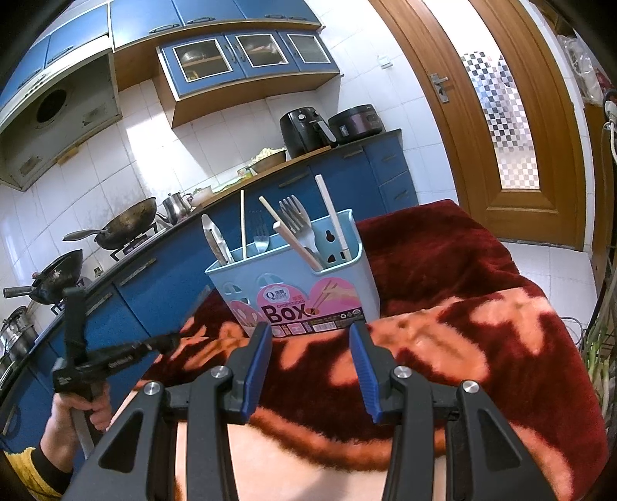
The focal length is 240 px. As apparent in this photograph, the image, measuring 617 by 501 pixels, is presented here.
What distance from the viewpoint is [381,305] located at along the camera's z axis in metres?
0.284

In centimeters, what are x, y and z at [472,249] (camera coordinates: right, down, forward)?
(20.7, -2.3, 24.7)

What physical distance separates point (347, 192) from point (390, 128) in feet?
2.230

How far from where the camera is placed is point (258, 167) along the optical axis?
1.049 meters

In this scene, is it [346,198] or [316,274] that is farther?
[346,198]

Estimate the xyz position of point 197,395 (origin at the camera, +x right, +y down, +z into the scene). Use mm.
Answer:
(-35, 40, 60)

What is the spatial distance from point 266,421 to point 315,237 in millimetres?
207

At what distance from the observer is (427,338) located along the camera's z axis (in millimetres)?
186

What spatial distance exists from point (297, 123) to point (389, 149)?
0.552m

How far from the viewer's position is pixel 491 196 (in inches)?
40.16

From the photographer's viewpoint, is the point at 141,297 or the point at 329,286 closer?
the point at 329,286

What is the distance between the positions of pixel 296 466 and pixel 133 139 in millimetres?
1435

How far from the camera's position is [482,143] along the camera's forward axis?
887 mm

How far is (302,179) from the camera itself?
90.3cm

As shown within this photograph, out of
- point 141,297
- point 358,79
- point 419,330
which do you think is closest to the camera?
point 419,330

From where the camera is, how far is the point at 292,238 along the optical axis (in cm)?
19.8

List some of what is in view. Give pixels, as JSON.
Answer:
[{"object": "yellow-and-black sleeve", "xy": [36, 468]}]

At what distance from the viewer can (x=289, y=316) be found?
26.6 cm
